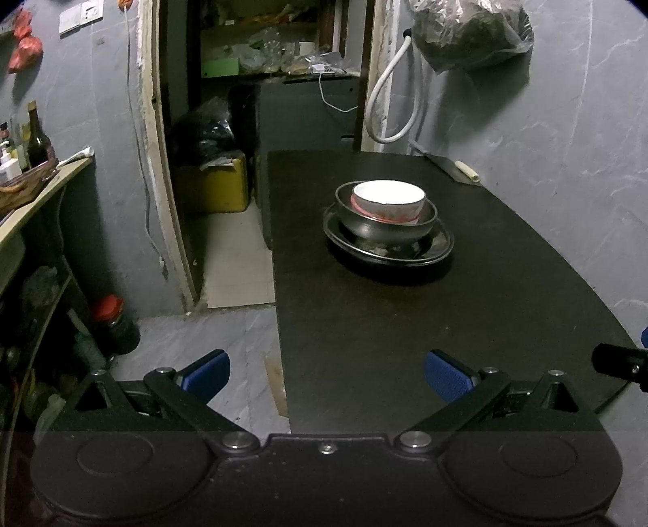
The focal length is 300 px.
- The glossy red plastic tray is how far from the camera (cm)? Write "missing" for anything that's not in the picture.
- missing
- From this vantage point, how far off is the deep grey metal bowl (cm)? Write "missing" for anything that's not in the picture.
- 32.5 centimeters.
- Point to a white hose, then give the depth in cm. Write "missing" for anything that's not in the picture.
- (370, 111), 75.7 centimeters
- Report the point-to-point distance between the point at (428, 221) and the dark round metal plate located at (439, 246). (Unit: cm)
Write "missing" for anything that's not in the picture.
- roughly 3.5 centimeters
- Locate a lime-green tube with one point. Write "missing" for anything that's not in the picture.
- missing
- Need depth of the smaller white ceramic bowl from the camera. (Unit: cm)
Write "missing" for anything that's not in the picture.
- 34.2 centimeters, roughly.
